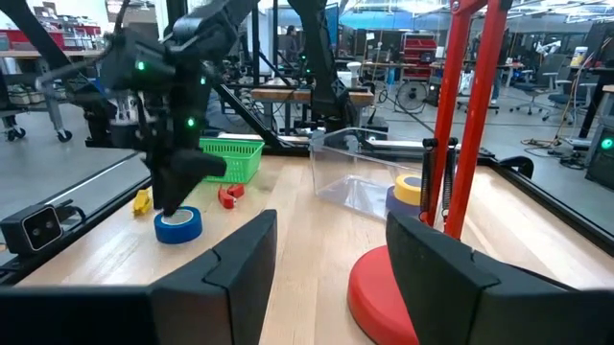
Is the blue tape roll at <179, 226> beyond where the jaws end up after a 0.2 metres advance along their pointing direction?
Yes.

Right or left: which way to slide the gripper toward the blue tape roll at <179, 226>? Use a full sentence.
Horizontally, the blue tape roll at <179, 226> is offset from the gripper to the left.

